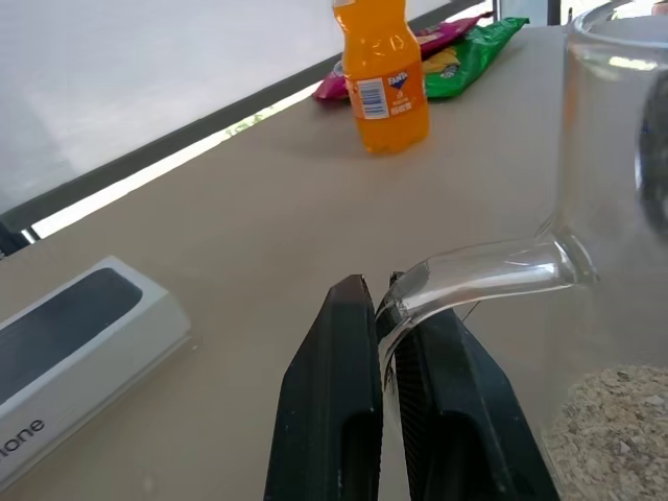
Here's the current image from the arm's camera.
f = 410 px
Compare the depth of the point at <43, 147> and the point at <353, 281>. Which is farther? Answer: The point at <43, 147>.
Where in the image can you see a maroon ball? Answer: I don't see a maroon ball.
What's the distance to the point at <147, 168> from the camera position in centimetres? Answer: 64.8 centimeters.
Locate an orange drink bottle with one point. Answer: <384, 78>
